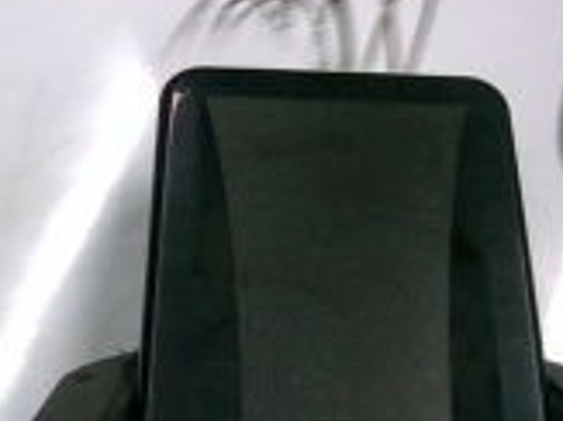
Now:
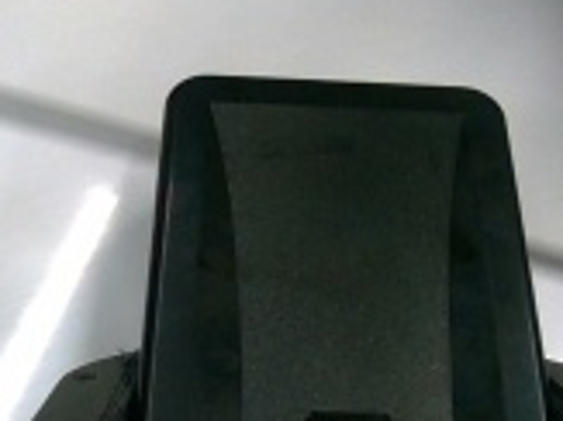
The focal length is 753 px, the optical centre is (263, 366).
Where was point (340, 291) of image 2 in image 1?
moved
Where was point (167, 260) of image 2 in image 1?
on the gripper
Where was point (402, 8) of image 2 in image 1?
out of view
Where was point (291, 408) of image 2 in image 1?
moved
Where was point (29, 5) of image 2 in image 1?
out of view
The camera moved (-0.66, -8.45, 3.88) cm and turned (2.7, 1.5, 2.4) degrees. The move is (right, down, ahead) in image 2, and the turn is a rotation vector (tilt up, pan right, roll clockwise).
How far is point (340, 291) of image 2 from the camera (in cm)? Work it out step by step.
In image 1: it moved, so can't triangulate
Depth ≈ 8.7 cm
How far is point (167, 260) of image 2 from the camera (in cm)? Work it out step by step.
In image 1: it moves with the camera, so can't triangulate
Depth ≈ 8.7 cm
